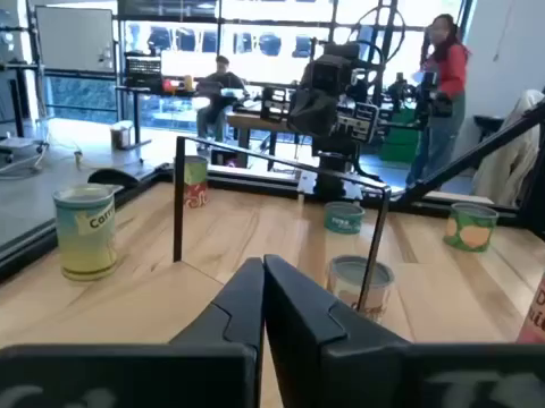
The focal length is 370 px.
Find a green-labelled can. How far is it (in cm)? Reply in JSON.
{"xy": [471, 220], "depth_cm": 55.9}
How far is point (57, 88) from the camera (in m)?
4.604
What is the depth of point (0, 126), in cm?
402.7
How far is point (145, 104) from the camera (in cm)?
441.6
